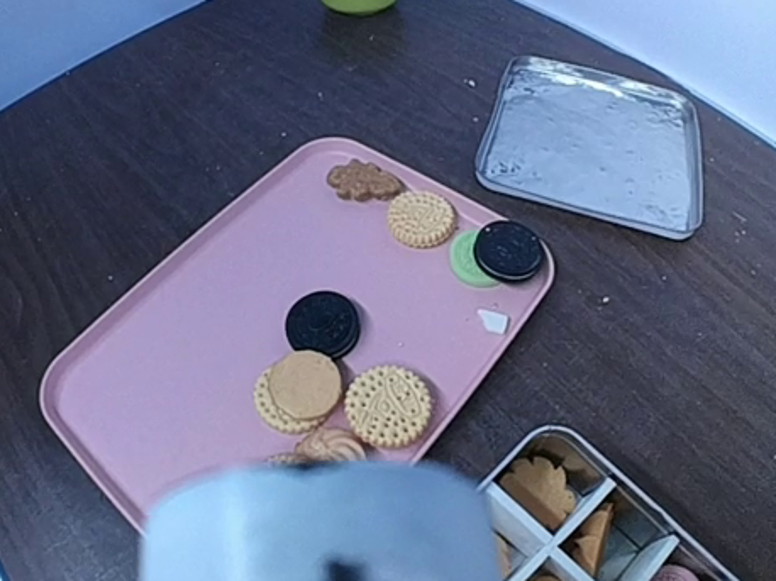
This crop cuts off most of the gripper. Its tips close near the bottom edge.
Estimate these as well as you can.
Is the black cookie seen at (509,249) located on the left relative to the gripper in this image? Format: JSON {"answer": false}
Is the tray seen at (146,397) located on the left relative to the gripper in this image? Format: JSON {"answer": true}
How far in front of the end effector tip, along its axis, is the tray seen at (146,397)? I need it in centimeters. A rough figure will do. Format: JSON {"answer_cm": 22}
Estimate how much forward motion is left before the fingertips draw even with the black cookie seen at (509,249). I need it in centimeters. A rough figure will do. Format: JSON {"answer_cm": 27}
